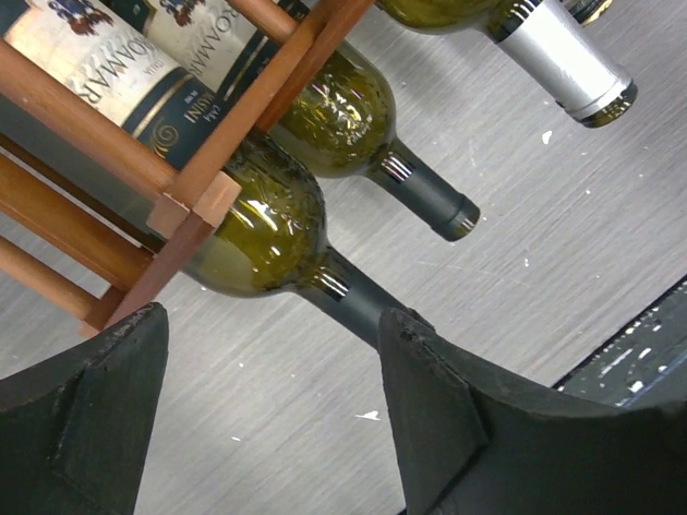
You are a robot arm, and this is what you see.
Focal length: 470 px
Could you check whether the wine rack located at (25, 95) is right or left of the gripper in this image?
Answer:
Left
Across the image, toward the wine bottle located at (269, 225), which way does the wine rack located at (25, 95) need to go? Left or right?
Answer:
Right
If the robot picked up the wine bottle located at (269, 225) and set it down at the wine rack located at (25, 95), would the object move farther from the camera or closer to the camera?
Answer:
Closer
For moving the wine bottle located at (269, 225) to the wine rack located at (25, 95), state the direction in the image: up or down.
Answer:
Up
